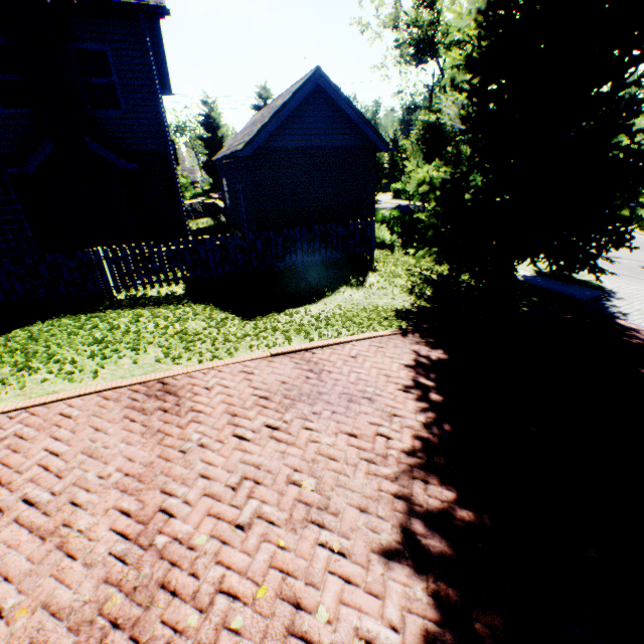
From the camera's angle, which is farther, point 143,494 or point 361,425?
point 361,425

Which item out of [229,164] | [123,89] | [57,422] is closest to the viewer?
[57,422]

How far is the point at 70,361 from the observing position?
19.0 ft

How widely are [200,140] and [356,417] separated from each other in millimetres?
36542

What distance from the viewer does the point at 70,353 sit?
6074 millimetres

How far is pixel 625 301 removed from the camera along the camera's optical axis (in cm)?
1023

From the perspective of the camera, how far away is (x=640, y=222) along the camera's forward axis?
294 inches

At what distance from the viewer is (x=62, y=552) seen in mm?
2949

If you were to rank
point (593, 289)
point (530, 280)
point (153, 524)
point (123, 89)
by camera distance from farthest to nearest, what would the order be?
point (530, 280)
point (593, 289)
point (123, 89)
point (153, 524)

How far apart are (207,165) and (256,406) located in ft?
117

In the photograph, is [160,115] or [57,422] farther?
[160,115]

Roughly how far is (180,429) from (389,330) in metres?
4.80

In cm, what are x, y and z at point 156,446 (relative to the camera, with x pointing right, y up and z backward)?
(-211, -159, -411)

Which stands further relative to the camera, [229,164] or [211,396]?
[229,164]

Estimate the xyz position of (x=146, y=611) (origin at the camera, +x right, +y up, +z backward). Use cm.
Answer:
(-139, -229, -255)

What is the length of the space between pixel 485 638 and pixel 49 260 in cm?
1028

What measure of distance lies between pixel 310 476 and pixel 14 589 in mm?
2682

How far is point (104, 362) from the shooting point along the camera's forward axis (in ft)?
18.9

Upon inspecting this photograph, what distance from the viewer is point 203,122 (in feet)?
106

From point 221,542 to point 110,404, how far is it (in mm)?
3040

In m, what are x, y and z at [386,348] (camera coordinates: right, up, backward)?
(1.35, -0.55, -6.69)

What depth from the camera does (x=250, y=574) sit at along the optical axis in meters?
2.79

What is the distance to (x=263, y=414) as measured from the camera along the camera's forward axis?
15.4ft
